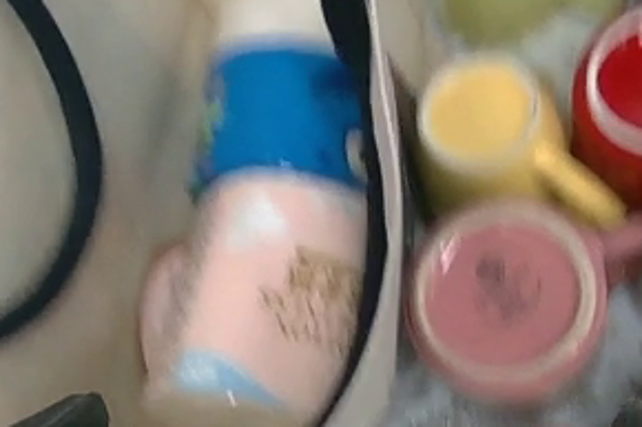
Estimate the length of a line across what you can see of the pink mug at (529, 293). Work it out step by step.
Actual size: about 8.5 cm
Edge pixels: (516, 404), (541, 202)
Size in pixels = sqrt((541 - 516)^2 + (404 - 202)^2) = 204 px
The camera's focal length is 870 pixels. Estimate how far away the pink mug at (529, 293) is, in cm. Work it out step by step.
Distance = focal length * actual size / size in pixels = 870 * 8.5 / 204 = 36.2 cm
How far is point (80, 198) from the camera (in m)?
0.410
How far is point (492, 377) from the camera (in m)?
0.354
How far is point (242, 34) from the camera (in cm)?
43.0
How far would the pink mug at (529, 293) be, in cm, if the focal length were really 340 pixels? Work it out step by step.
Distance = focal length * actual size / size in pixels = 340 * 8.5 / 204 = 14.2 cm
